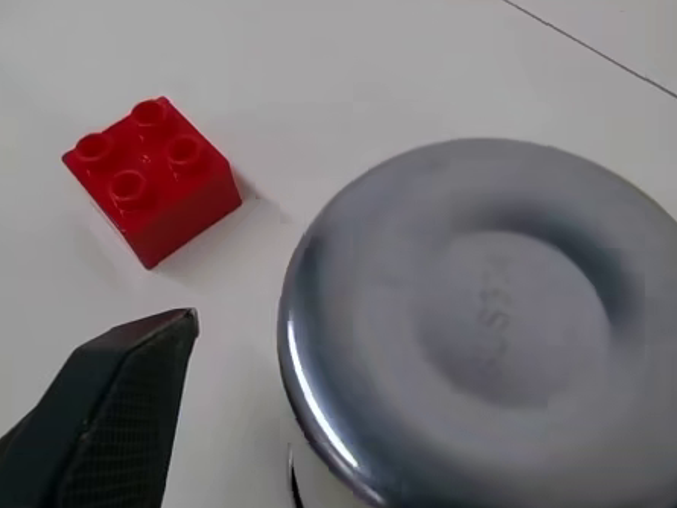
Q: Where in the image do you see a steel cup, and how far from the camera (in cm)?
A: (x=505, y=365), 6.2 centimetres
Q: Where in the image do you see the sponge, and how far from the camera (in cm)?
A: The camera can't see the sponge from here.
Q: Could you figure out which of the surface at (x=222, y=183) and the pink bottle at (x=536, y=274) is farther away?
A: I don't see the pink bottle anywhere in the frame.
